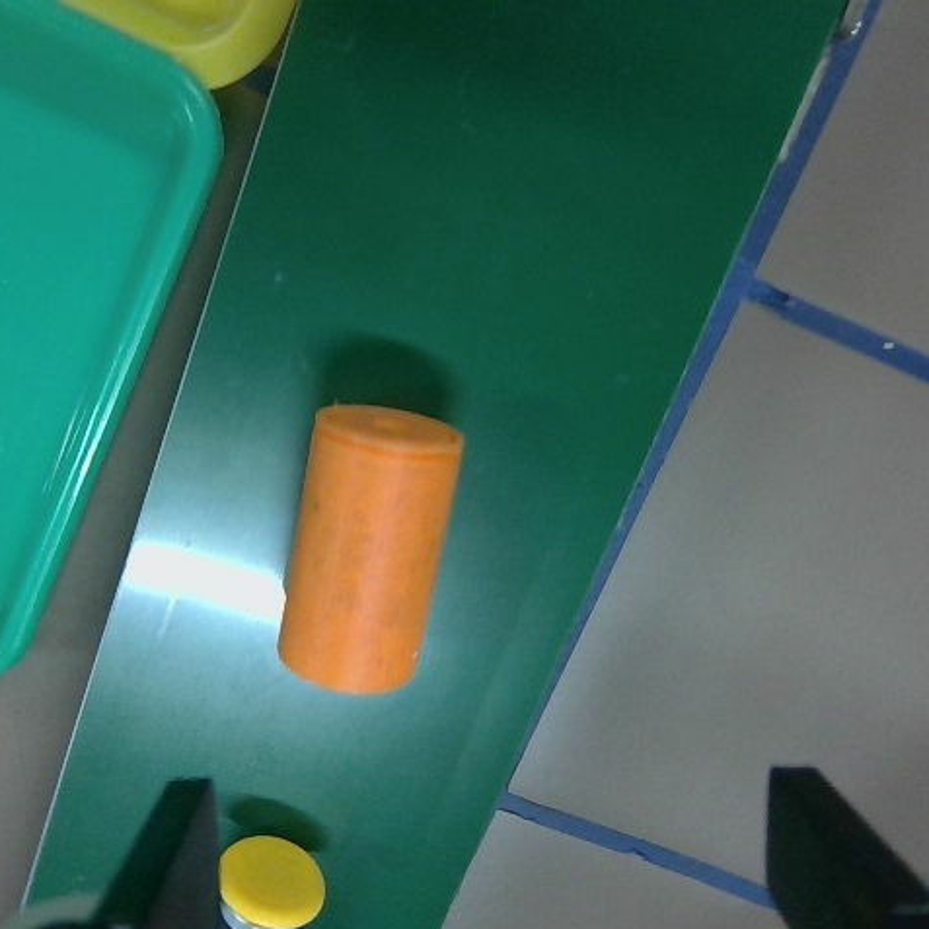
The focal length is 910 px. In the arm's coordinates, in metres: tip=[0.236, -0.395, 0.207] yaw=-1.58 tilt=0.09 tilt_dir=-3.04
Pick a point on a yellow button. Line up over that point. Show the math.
Yellow button: at (269, 877)
Where the gripper would land: (450, 555)
Gap right in the picture ≈ -0.065 m
Gap up in the picture ≈ -0.112 m
Picture right, in the arm's axes = (cos(yaw), sin(yaw)) = (cos(-1.58), sin(-1.58)) = (-0.009, -1.000)
Picture up, in the arm's axes = (-sin(yaw), cos(yaw)) = (1.000, -0.009)
Move = gap right × picture right + gap up × picture up = -0.065 × (-0.009, -1.000) + (-0.112) × (1.000, -0.009) = (-0.111, 0.066) m
New position = tip + move = (0.236, -0.395) + (-0.111, 0.066) = (0.125, -0.329) m
Length of the move = √((-0.111)² + 0.066²) = 0.129 m
Lined up to begin with (within 0.02 m)? 0.129 ≥ 0.02, so no
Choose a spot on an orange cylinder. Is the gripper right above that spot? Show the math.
Orange cylinder: at (382, 466)
Where the gripper would land: (450, 555)
Gap right in the picture ≈ -0.020 m
Gap up in the picture ≈ 0.039 m
Picture right, in the arm's axes = (cos(yaw), sin(yaw)) = (cos(-1.58), sin(-1.58)) = (-0.009, -1.000)
Picture up, in the arm's axes = (-sin(yaw), cos(yaw)) = (1.000, -0.009)
Move = gap right × picture right + gap up × picture up = -0.020 × (-0.009, -1.000) + 0.039 × (1.000, -0.009) = (0.039, 0.020) m
New position = tip + move = (0.236, -0.395) + (0.039, 0.020) = (0.275, -0.375) m
Length of the move = √(0.039² + 0.020²) = 0.044 m
Lined up (within 0.02 m)? 0.044 ≥ 0.02, so no
